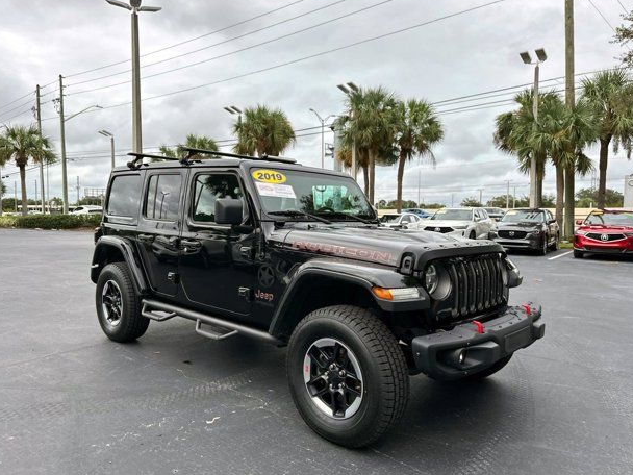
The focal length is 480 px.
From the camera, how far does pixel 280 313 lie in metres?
3.40

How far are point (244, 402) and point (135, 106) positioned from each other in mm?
12597

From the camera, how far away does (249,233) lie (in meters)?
3.79

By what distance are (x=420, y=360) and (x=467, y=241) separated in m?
1.16

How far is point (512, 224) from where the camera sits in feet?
54.3

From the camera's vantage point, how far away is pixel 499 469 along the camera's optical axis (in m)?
2.82

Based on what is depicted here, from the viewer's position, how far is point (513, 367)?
15.1 ft

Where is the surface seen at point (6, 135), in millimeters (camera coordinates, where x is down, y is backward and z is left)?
(-8036, -37553, 24522)

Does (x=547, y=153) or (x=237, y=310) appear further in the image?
(x=547, y=153)

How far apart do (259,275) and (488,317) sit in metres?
1.73

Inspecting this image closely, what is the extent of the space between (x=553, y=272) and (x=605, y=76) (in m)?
15.6

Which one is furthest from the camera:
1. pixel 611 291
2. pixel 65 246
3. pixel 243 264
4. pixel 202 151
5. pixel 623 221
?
pixel 65 246

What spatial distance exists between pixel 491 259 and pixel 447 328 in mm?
794

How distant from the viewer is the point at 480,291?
3.41 m

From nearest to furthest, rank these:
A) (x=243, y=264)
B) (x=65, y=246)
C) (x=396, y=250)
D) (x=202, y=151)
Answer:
(x=396, y=250) < (x=243, y=264) < (x=202, y=151) < (x=65, y=246)

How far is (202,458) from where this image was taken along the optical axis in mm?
2874

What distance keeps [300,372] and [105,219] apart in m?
3.45

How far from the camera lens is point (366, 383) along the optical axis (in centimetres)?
286

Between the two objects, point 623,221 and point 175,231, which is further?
point 623,221

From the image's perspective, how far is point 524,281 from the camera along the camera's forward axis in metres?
10.0

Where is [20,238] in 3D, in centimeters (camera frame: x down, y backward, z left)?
(2, -2274, 1417)

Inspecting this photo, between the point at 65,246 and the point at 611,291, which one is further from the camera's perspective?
the point at 65,246

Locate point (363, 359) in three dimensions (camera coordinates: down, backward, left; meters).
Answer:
(0.73, -2.87, -0.28)
